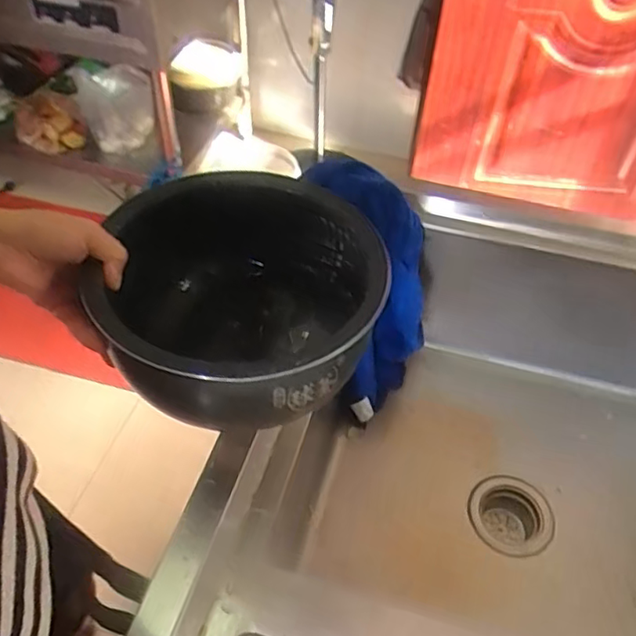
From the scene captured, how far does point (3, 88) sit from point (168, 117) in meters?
0.639

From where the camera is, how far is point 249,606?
506mm

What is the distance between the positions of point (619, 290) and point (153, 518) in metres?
1.045

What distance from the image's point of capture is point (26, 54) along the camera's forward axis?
79.71 inches

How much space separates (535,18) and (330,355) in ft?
4.570

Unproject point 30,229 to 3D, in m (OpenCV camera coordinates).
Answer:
(-0.204, -0.063, 0.432)

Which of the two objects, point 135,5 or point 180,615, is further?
point 135,5

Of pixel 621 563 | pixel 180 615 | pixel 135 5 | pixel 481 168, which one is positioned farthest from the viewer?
pixel 481 168

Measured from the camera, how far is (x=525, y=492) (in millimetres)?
857

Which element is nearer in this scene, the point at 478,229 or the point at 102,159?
the point at 478,229

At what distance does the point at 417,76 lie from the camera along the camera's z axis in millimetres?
1892

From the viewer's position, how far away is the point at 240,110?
7.282ft

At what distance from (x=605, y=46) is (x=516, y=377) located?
1.021 m

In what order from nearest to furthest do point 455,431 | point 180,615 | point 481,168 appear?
point 180,615 < point 455,431 < point 481,168

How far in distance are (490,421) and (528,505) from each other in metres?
0.135

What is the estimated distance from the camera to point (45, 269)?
1.469ft

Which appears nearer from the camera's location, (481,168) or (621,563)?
(621,563)

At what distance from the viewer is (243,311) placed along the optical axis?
60.5 centimetres

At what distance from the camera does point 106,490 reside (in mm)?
1356

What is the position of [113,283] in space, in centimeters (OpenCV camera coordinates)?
(-15.9, -2.6, 47.3)

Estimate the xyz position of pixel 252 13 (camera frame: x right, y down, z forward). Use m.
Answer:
(-0.215, -1.001, 2.004)

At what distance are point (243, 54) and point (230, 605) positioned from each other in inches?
76.37

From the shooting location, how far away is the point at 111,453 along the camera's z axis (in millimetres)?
1386
